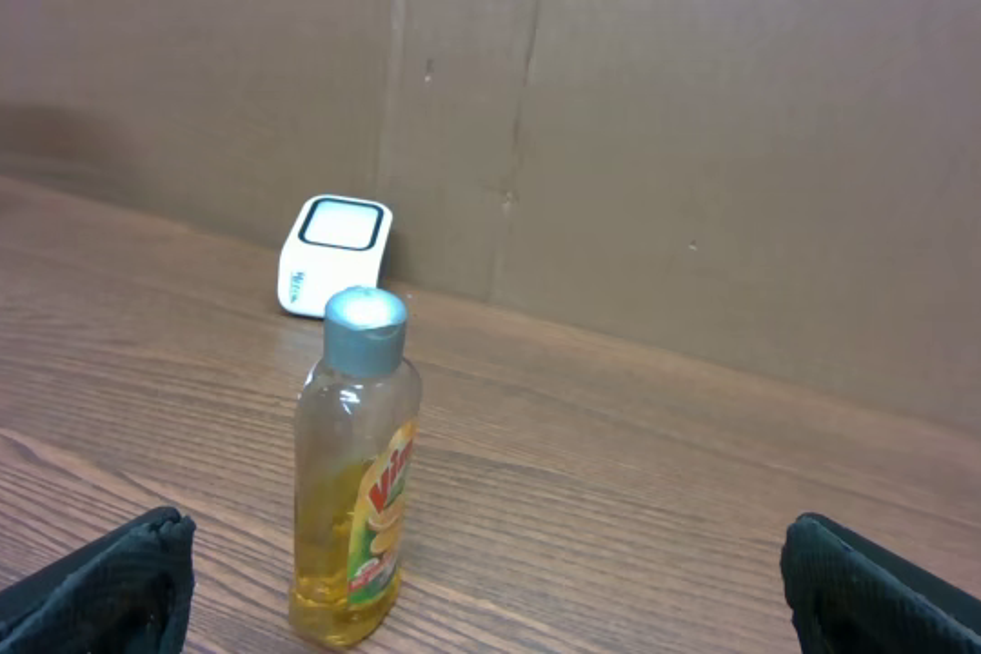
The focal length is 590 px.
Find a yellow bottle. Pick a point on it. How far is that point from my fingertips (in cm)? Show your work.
Where the fingertips would meet: pixel (500, 541), depth ≈ 9.5 cm
Yellow bottle: pixel (358, 402), depth ≈ 22.2 cm
Forward = object depth - fingertip depth = 22.2 - 9.5 = 12.7 cm
Right of the fingertips ≈ -5.3 cm
Down from the fingertips ≈ -0.5 cm
Straight-line distance = √(forward² + right² + down²) = √(12.7² + (-5.3)² + (-0.5)²) = 13.8 cm
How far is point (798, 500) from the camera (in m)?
0.427
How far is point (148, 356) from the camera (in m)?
0.454
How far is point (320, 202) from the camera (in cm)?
59.6
